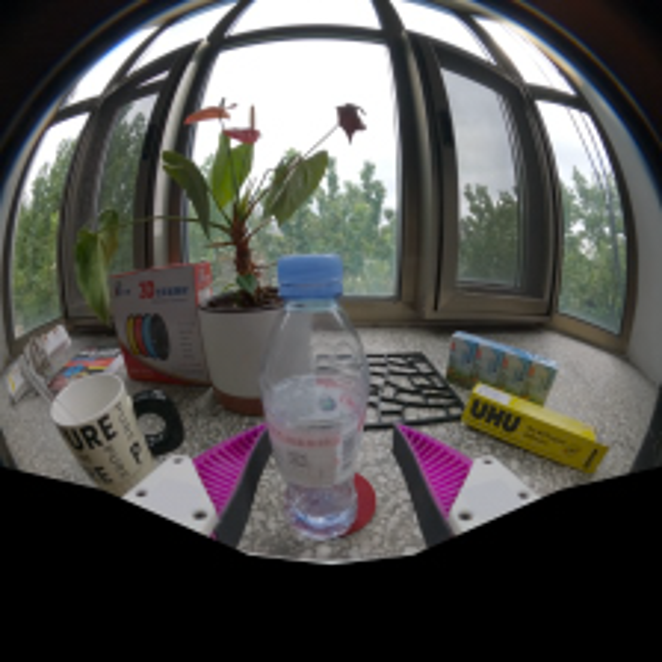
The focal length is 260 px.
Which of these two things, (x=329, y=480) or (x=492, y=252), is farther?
(x=492, y=252)

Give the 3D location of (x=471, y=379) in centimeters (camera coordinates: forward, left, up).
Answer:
(39.3, -24.1, -8.5)

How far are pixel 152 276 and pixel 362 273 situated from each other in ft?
1.803

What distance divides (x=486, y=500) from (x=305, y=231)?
70.4 centimetres

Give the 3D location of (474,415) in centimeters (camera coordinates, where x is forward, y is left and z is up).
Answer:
(29.4, -19.1, -11.4)

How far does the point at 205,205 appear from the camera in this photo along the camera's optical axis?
27.8cm

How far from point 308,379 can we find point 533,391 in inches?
15.22

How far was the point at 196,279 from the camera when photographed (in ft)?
1.151

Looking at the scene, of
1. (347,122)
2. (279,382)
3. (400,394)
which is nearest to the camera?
(279,382)

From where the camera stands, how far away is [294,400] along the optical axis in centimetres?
11.5

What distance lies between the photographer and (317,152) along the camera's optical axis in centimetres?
33.7

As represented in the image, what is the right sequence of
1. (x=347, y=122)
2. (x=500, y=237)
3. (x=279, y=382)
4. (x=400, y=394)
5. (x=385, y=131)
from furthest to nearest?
(x=500, y=237), (x=385, y=131), (x=400, y=394), (x=347, y=122), (x=279, y=382)

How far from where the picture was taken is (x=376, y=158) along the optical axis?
0.608m

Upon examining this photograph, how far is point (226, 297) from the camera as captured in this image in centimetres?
38.4

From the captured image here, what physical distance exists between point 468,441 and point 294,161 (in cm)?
50.3

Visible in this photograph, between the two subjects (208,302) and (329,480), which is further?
(208,302)

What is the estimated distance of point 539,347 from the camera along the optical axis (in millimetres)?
571

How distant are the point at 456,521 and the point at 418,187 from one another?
0.744 meters

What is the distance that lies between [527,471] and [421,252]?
59.5cm

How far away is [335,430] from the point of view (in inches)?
4.66

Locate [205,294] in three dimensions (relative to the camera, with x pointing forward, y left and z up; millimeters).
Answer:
(392, 209, 60)

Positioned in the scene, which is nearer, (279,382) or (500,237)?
(279,382)

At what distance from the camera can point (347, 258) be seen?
0.711 meters
